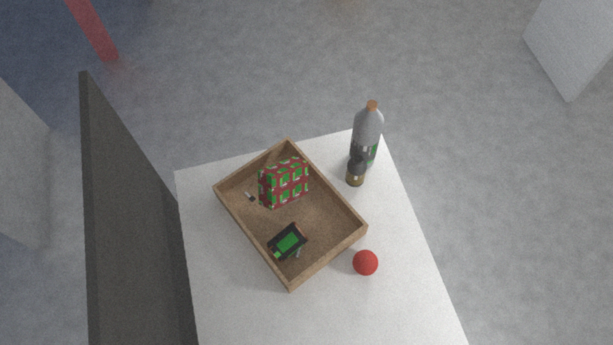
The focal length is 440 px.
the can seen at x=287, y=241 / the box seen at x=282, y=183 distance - 0.17 metres
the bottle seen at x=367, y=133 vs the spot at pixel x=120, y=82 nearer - the bottle seen at x=367, y=133
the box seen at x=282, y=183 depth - 1.28 metres
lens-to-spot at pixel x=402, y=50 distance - 2.53 metres
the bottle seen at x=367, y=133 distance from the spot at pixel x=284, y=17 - 1.64 metres
